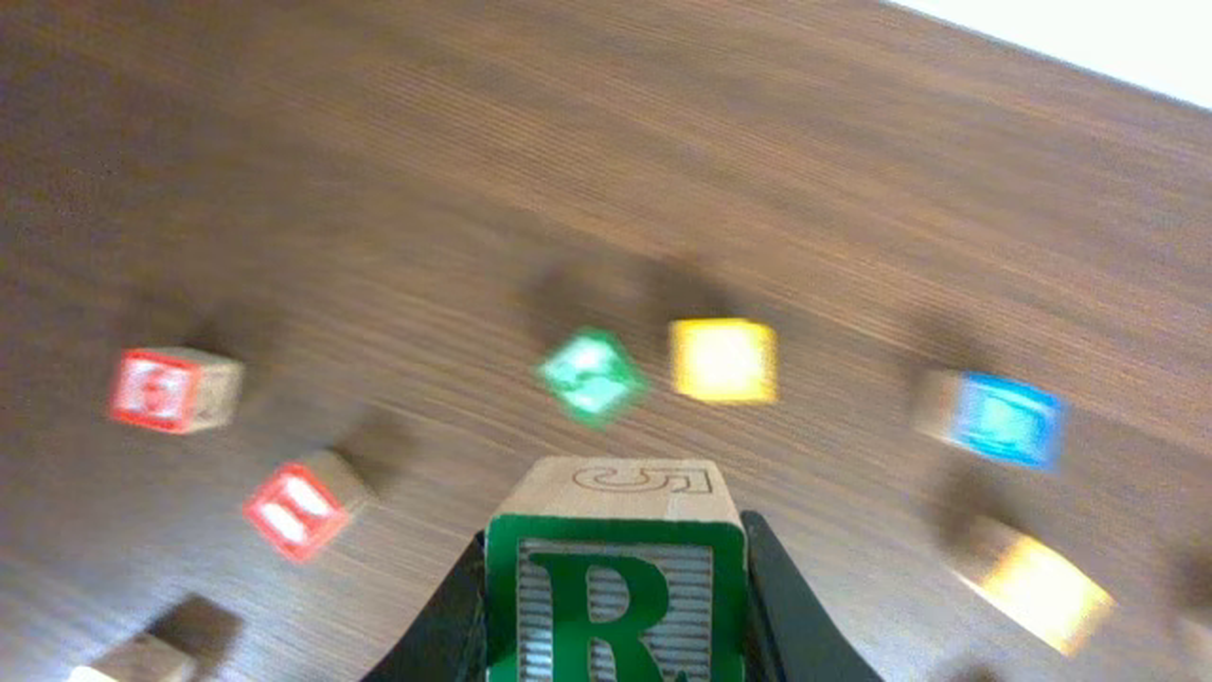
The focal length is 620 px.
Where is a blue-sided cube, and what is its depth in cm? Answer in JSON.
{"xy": [1008, 427], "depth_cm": 25.0}
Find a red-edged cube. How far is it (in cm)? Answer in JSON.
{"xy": [313, 495], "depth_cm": 25.3}
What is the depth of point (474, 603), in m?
0.07
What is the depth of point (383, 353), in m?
0.28
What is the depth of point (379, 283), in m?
0.28
